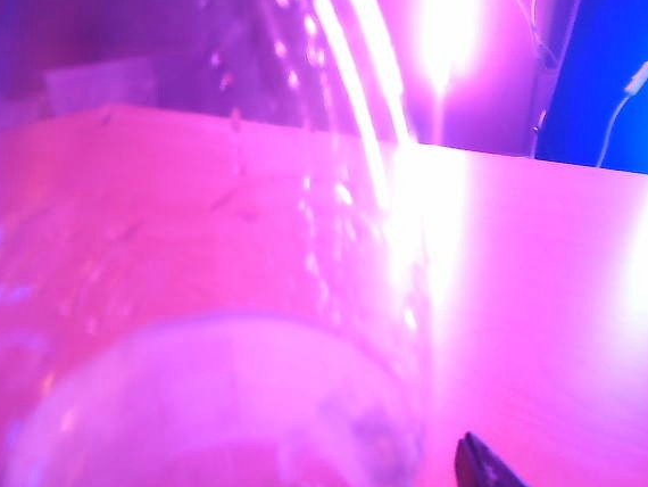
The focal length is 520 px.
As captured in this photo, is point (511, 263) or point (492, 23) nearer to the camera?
point (511, 263)

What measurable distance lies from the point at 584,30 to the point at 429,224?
0.781m

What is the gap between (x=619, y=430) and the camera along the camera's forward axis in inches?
9.99

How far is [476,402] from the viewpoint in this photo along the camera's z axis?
270 mm

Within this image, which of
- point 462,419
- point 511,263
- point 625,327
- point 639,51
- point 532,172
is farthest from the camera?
point 639,51

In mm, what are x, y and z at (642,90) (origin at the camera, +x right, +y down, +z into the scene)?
(568, -272, 935)

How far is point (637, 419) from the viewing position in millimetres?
260

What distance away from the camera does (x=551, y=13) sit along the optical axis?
3.480 feet

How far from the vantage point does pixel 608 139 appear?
100.7cm

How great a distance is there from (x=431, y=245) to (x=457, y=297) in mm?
83

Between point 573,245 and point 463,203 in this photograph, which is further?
point 463,203

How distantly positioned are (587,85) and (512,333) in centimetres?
88.5

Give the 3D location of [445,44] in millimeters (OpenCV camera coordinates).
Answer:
(288, -471, 1244)

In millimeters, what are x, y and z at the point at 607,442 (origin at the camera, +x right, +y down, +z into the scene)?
(134, 94, 247)

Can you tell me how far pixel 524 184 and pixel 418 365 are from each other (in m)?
0.349

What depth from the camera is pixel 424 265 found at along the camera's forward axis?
0.403 meters

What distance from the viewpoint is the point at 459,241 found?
444mm

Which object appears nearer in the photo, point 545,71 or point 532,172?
point 532,172

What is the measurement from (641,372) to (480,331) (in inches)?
3.48

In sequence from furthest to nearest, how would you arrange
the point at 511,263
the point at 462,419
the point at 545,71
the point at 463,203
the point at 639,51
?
1. the point at 545,71
2. the point at 639,51
3. the point at 463,203
4. the point at 511,263
5. the point at 462,419

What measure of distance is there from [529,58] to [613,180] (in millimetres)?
639

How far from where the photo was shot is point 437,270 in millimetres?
398

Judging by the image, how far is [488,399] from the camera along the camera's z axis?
27.2cm
